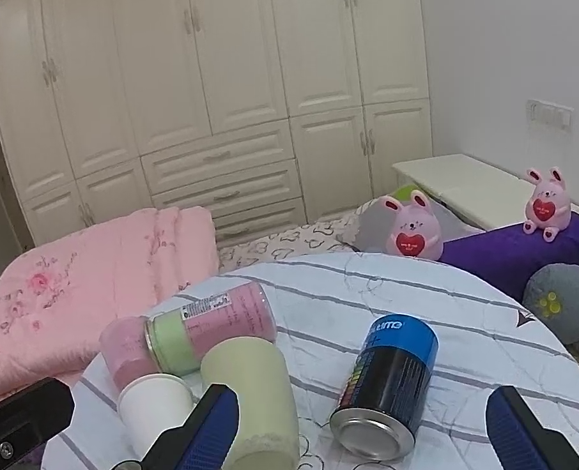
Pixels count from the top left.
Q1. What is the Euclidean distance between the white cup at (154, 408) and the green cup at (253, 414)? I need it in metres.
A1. 0.086

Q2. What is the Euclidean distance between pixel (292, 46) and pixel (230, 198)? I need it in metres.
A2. 0.841

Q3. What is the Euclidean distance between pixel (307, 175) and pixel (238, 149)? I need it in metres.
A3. 0.394

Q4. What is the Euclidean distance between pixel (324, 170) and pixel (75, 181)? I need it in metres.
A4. 1.346

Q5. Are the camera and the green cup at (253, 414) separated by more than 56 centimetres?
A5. no

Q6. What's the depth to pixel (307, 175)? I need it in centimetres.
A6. 207.6

